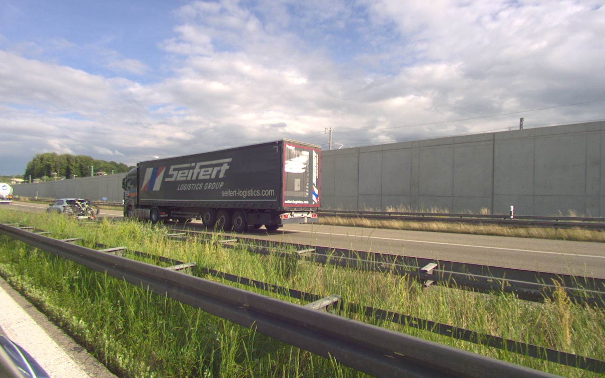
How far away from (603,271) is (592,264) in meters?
0.93

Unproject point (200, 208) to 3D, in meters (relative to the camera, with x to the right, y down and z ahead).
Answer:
(-5.38, 0.97, 18.18)

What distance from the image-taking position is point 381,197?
2720 cm

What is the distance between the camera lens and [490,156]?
72.7 ft

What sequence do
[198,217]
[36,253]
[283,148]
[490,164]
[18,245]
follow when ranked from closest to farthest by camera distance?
[36,253] → [18,245] → [283,148] → [198,217] → [490,164]

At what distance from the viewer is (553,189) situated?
19967 mm

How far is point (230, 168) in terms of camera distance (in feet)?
54.2

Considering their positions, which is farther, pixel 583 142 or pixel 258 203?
pixel 583 142

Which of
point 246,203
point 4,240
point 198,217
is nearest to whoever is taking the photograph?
point 4,240

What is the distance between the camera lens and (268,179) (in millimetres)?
14795

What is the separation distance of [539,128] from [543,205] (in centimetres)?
440

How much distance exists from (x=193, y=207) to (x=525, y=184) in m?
19.4

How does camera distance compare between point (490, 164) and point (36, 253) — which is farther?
point (490, 164)

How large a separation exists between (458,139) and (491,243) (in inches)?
493

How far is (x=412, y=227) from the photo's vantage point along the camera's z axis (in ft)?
61.8

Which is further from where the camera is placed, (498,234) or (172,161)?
(172,161)

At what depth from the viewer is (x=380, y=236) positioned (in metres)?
15.3

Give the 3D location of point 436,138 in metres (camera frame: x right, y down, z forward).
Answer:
(9.41, -3.47, 24.44)

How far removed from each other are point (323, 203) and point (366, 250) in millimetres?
2901

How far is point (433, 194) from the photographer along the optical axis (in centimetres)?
2443

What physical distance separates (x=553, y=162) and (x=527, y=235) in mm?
7365

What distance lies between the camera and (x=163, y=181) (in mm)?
20732

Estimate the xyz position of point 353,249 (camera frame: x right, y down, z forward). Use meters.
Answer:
(1.58, 1.82, 10.65)
